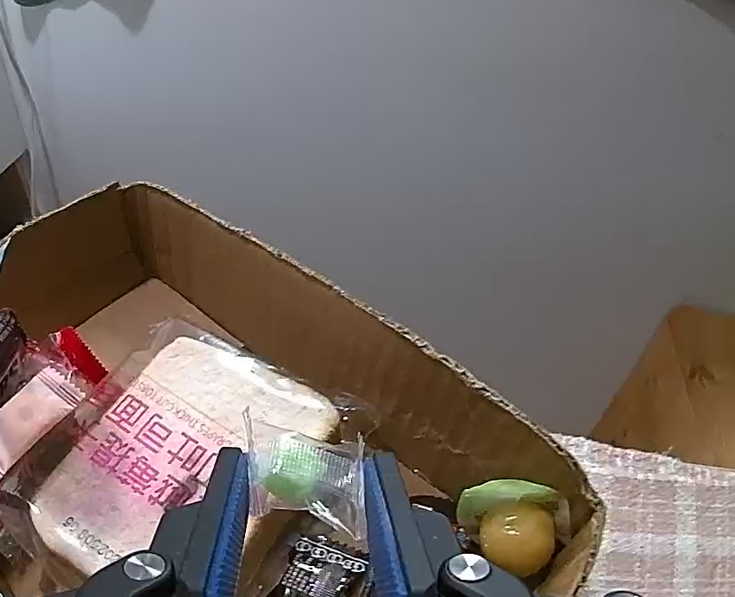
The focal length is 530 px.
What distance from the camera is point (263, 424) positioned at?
0.173m

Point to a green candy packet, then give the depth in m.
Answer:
(304, 471), 0.113 m

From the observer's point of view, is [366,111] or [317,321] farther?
[366,111]

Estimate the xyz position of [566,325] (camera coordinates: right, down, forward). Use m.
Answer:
(0.291, 0.036, 0.739)

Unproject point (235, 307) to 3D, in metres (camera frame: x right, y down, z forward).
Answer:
(-0.060, 0.004, 0.241)

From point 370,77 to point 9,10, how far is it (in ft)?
1.604

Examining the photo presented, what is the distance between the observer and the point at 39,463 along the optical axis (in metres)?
0.153

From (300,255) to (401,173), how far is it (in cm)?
19.3

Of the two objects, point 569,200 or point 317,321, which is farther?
point 569,200

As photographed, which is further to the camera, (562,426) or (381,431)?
(562,426)

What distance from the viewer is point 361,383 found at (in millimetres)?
206

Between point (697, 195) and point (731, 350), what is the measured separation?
0.230 metres

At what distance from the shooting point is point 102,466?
15.7 centimetres

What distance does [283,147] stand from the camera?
24.38 inches

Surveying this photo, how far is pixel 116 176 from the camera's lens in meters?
0.680

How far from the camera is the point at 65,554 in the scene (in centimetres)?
13.9

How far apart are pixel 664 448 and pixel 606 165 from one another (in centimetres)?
36.9

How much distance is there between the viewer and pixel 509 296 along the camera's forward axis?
0.718m
